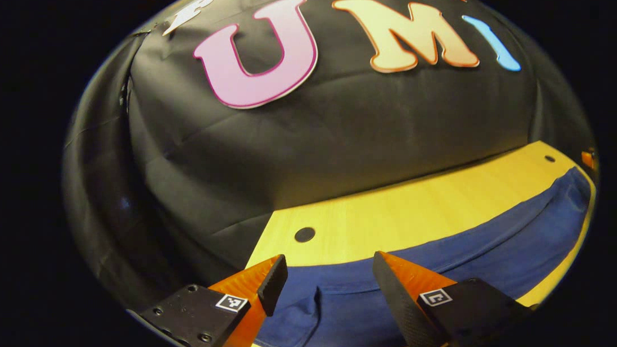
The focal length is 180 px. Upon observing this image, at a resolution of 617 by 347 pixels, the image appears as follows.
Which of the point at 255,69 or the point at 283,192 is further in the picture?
the point at 283,192

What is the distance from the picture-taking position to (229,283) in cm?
8.6

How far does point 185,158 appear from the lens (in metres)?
0.48

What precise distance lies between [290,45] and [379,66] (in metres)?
0.19

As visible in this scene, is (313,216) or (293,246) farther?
(313,216)

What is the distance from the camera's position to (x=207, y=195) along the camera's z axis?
0.55 m

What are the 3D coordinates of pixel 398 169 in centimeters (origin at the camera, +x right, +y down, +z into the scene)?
(22.9, -1.2, 42.0)

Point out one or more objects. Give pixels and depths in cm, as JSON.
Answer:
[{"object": "yellow wooden table", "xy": [418, 211], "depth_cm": 34.4}]

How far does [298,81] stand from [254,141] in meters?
0.20

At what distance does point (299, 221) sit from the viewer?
1.606ft

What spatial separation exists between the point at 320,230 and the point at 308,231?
0.03 metres

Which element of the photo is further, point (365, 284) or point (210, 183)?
point (210, 183)

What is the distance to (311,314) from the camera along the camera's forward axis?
200 millimetres

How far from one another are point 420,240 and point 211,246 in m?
0.77

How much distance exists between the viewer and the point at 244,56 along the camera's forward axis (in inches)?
12.37

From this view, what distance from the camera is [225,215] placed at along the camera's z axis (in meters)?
0.58

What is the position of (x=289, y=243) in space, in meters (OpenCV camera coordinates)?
(-0.051, 0.195, 0.416)

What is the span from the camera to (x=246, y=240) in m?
0.64
